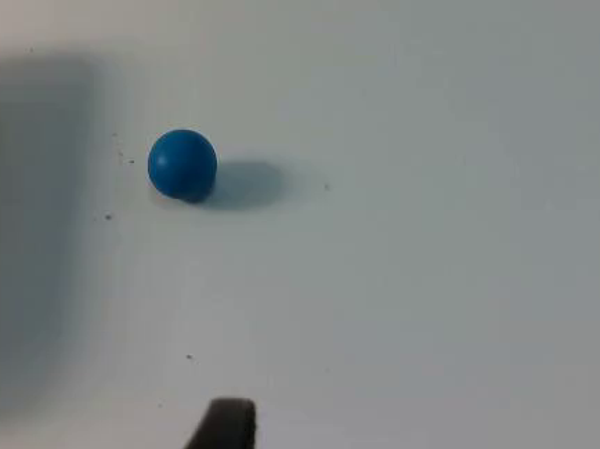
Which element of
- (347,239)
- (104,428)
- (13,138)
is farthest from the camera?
(13,138)

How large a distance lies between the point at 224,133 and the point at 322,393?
0.205 metres

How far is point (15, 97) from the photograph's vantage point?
0.593 m

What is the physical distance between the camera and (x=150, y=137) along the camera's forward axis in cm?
55.2

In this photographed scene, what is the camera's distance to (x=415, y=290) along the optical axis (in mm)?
450

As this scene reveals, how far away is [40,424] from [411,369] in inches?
7.30

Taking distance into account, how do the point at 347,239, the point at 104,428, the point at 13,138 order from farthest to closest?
1. the point at 13,138
2. the point at 347,239
3. the point at 104,428

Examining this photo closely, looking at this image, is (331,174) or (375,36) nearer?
(331,174)

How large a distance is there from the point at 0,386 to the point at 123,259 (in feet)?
0.317

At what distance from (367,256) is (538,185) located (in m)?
0.111

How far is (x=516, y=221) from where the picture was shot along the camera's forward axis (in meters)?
0.476

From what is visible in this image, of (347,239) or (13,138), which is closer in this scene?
(347,239)

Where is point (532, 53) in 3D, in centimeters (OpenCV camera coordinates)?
(15.7, -11.5, 57.4)

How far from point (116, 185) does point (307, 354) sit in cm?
17.6

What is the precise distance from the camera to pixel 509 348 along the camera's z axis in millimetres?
421

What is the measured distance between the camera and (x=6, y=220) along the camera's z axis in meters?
0.513

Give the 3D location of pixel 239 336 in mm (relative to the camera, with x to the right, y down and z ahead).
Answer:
(-32, 59, 441)

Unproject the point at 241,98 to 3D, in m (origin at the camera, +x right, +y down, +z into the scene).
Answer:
(-0.040, -0.085, 0.570)

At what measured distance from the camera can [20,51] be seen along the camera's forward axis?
24.73 inches

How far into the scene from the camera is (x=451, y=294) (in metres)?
0.447

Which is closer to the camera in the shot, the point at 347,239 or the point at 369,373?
the point at 369,373

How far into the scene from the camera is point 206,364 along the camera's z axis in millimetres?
431

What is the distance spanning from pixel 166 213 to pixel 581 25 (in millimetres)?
314
